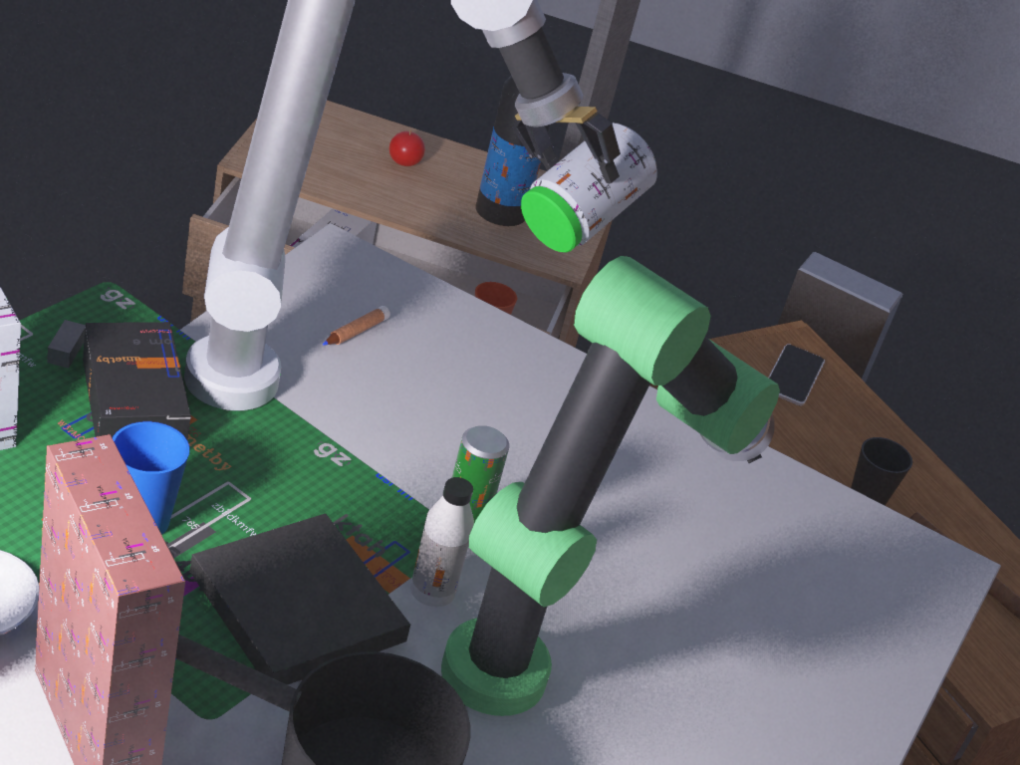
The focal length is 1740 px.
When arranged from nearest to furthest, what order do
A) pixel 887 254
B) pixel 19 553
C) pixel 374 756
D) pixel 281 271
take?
1. pixel 374 756
2. pixel 19 553
3. pixel 281 271
4. pixel 887 254

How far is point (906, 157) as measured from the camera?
4778mm

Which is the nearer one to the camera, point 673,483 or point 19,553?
point 19,553

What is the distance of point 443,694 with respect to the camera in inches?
65.84

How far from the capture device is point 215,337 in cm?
202.0

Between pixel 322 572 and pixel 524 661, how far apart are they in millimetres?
241

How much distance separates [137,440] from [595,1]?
335.9 cm

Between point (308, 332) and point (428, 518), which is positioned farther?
point (308, 332)

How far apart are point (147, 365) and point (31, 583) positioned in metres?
0.335

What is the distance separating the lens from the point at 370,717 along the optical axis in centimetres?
173.0

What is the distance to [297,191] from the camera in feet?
6.246

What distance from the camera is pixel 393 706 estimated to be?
171.8cm

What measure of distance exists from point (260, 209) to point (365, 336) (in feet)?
1.156

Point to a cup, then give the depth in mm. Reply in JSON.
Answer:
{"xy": [158, 458], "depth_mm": 1866}

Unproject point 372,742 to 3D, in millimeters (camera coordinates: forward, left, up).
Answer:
(1707, 136, -354)

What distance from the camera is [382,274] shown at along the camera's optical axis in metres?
2.324

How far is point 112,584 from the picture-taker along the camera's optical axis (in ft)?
4.616

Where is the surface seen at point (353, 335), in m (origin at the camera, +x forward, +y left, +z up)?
(2.195, 0.198, 0.060)
